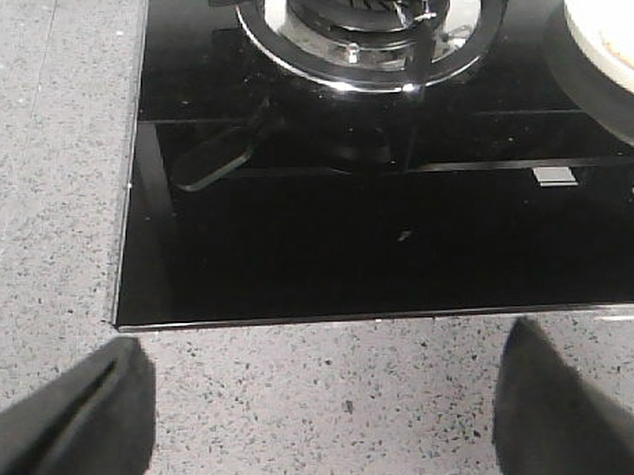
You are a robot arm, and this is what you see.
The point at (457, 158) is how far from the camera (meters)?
I'd estimate 0.39 m.
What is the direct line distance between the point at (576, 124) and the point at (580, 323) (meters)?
My estimate is 0.14 m.
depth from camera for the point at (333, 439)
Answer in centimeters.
Its depth is about 31 cm.
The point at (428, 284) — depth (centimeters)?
The camera is 35 cm from the point at (428, 284).
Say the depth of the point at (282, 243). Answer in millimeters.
Depth: 358 mm.
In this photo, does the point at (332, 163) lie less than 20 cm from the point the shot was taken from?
no
